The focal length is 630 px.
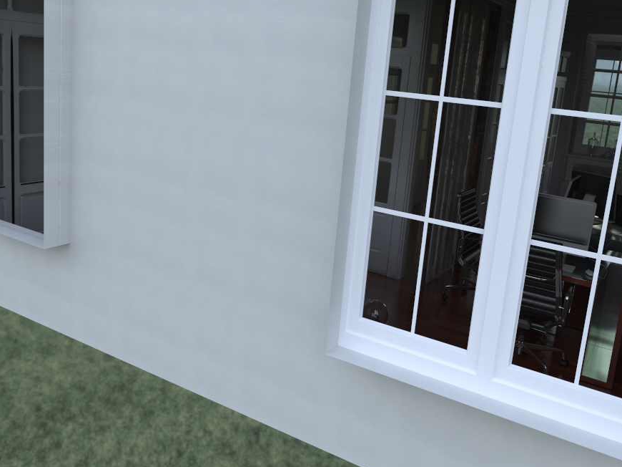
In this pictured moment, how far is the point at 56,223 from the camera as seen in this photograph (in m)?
4.31

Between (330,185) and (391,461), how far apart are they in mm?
1454

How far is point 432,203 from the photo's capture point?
19.2 feet

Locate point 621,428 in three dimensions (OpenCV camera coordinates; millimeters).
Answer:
(1236, 773, 2568)

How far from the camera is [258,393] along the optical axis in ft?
12.3

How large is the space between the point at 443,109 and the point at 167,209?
2.86 m

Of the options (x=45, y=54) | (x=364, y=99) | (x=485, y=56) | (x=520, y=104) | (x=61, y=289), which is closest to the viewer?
(x=520, y=104)

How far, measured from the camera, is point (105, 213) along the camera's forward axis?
419cm

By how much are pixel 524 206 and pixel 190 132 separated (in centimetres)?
197

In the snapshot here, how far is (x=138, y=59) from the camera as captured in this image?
12.4 ft

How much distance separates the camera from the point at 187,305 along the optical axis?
393cm

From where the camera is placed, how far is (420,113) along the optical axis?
596 centimetres

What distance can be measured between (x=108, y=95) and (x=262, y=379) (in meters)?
2.00

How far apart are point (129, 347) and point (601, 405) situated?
2923mm

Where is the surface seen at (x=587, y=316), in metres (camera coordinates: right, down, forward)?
(1.12, 0.33, 2.59)

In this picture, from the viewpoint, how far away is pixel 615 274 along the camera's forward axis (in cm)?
490

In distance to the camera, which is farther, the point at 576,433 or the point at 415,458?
the point at 415,458

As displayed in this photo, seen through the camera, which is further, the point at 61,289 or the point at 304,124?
the point at 61,289

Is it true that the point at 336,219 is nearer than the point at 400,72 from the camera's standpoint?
Yes

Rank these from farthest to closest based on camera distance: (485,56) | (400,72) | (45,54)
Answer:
1. (485,56)
2. (400,72)
3. (45,54)

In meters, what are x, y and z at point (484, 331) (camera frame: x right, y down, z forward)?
(0.76, 0.43, 2.80)

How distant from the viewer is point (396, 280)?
6.34 m

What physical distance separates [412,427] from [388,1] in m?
2.07
